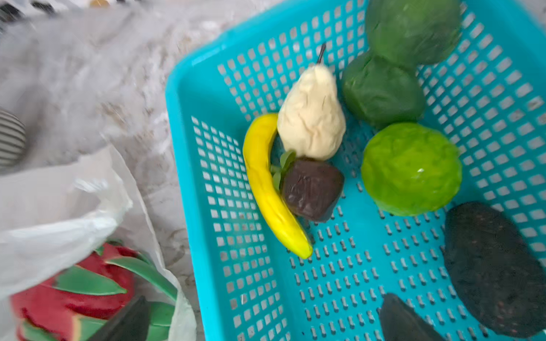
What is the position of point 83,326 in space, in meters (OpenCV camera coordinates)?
(-0.166, 0.128, 0.210)

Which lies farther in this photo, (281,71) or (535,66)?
(281,71)

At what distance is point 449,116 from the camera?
232mm

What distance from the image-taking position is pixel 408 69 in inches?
8.42

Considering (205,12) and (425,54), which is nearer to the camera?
(425,54)

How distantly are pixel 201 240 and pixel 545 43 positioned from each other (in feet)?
0.826

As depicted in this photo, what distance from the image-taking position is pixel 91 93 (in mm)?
393

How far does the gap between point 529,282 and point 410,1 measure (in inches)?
7.78

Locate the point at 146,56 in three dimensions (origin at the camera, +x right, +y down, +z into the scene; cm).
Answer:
(-20.4, -17.3, 38.6)

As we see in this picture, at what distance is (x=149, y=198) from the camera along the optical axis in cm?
31.7

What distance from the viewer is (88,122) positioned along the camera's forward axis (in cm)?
37.7

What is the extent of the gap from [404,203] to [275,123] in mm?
147

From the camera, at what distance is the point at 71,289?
209 mm

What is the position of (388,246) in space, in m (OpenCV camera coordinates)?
(0.110, 0.068, 0.238)

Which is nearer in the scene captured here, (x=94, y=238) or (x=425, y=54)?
(x=425, y=54)

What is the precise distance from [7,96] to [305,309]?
24.61 inches

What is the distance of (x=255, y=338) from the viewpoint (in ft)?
0.587

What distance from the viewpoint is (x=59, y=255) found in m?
0.208

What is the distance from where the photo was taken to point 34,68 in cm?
44.6

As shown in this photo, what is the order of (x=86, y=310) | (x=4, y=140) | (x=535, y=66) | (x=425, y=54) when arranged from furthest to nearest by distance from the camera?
(x=4, y=140)
(x=86, y=310)
(x=425, y=54)
(x=535, y=66)

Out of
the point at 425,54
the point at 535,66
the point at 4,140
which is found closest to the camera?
the point at 535,66

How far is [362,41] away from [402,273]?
0.689 ft

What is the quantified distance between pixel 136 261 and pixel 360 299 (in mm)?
221
